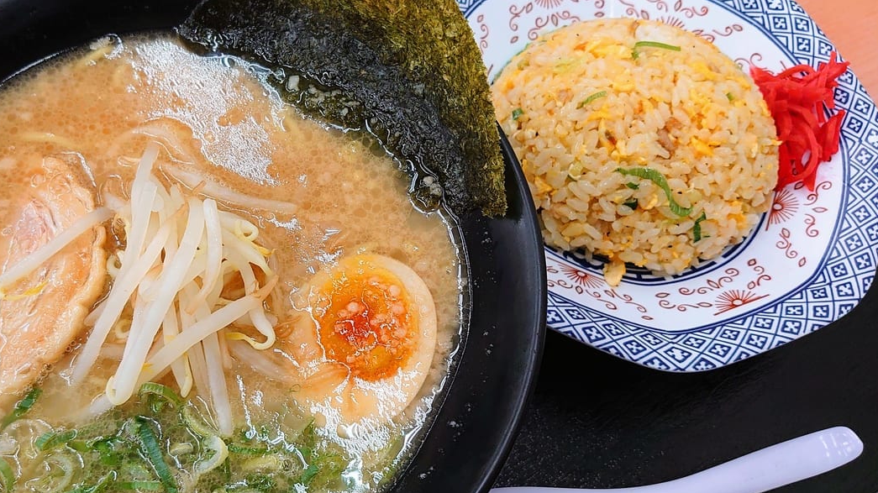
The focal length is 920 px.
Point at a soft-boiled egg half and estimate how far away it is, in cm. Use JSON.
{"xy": [363, 339], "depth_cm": 26.1}
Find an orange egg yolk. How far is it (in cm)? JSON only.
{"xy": [366, 322], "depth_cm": 26.2}
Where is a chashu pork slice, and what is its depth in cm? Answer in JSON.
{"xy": [52, 282], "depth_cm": 26.3}
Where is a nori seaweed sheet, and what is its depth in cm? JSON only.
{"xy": [364, 33], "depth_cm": 27.4}
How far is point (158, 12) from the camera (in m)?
0.29
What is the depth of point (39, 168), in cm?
27.7
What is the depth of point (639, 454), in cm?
29.3
